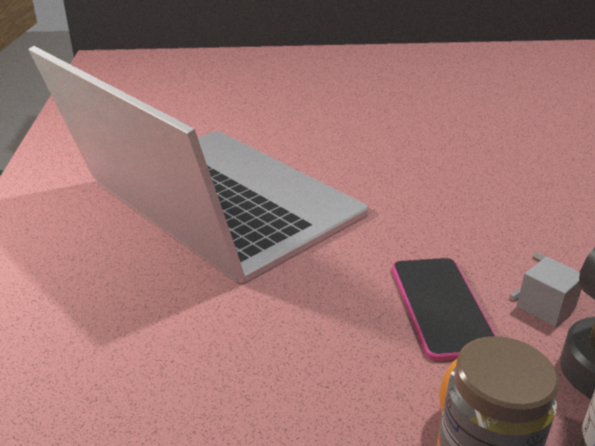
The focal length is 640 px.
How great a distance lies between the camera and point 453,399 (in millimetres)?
372

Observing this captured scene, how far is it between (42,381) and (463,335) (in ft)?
1.229

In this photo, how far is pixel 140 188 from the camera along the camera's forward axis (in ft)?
2.360

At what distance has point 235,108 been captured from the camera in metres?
1.059

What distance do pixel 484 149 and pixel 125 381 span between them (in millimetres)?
617

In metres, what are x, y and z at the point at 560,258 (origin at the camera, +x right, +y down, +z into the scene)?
(0.290, 0.040, 0.708)

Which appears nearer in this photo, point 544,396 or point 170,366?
point 544,396

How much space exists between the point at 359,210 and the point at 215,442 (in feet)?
1.162

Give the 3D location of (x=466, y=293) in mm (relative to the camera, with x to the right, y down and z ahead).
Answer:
(169, 70, 644)

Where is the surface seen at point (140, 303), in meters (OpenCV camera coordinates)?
(-0.156, 0.080, 0.642)

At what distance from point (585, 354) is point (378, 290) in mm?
205

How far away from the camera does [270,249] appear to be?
70.1cm

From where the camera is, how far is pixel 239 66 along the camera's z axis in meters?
1.230

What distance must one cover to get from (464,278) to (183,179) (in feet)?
0.994

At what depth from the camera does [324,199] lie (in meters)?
0.790

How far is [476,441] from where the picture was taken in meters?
0.364

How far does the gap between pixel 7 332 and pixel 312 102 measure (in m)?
0.641

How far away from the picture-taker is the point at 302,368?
0.568 metres

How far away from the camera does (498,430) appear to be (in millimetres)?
353
